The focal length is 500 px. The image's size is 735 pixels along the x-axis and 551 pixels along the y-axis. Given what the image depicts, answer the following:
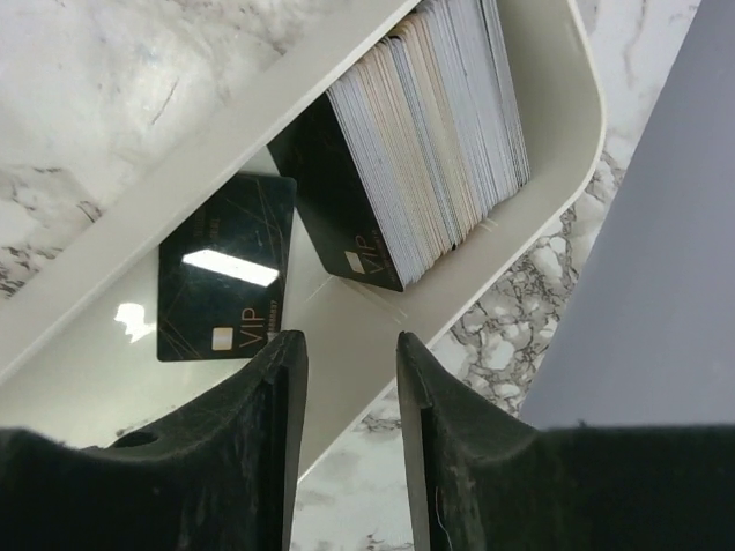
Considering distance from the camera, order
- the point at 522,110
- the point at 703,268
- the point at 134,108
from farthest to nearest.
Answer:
1. the point at 703,268
2. the point at 522,110
3. the point at 134,108

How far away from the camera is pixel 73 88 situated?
0.18 m

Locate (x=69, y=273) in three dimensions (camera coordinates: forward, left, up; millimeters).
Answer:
(160, 96, 1)

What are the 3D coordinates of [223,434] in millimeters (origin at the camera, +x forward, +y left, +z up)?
(75, 22, -24)

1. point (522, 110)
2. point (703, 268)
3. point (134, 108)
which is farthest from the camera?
point (703, 268)

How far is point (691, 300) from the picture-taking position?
31.2cm

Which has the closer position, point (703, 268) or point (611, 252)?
point (703, 268)

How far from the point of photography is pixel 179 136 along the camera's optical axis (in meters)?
0.20

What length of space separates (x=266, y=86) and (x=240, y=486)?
0.15 metres

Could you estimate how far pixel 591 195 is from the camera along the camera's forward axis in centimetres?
32.1

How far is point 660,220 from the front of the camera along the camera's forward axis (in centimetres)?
33.6

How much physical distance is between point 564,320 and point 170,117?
0.28 m

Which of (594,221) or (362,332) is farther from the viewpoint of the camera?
(594,221)

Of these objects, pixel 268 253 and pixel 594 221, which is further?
pixel 594 221

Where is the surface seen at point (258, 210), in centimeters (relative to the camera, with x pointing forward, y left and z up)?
(20.8, 4.5, 2.7)

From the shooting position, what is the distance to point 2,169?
0.569ft

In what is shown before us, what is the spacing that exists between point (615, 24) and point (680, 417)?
23.7cm

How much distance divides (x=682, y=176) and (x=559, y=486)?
14.16 inches

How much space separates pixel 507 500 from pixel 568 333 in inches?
13.11

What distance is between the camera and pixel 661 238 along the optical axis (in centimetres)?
33.4

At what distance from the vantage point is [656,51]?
308 mm

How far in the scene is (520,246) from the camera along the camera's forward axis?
19.4 cm

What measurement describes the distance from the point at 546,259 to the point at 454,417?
0.26 meters
